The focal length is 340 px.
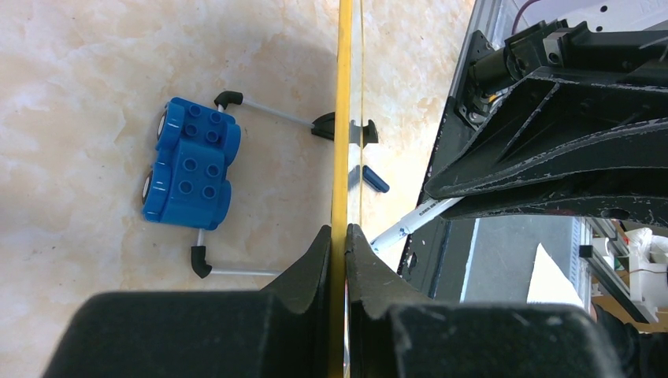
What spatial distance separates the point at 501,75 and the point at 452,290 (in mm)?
338

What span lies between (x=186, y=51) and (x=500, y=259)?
0.52 m

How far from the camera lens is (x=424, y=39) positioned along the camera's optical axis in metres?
0.51

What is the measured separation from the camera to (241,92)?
30.3cm

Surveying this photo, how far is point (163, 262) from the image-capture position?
0.25 meters

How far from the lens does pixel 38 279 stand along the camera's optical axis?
206 mm

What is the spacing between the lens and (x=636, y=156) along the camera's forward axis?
0.12m

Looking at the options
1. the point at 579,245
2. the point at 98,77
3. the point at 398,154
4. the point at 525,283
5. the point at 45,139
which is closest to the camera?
the point at 45,139

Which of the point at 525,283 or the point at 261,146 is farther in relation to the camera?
the point at 525,283

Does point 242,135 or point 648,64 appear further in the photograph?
point 242,135

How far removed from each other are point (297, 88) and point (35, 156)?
0.22 m

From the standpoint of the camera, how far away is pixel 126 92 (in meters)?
0.25

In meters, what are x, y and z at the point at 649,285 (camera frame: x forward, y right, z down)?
(0.916, 0.843, 0.262)

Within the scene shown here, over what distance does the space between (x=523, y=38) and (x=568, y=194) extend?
0.41 meters

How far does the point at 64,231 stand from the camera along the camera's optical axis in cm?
21.7

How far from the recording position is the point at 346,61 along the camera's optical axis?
0.483ft

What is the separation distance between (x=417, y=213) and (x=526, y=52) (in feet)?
1.35

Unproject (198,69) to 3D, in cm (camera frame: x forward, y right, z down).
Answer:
(28.7, -12.0, -10.1)

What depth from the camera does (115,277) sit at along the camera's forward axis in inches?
9.05

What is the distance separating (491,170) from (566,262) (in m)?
0.69

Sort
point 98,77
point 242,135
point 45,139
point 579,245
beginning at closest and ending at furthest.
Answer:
point 45,139
point 98,77
point 242,135
point 579,245

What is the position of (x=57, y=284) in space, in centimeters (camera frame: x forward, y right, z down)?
(21.1, -17.7, 6.0)

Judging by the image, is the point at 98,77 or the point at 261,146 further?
the point at 261,146
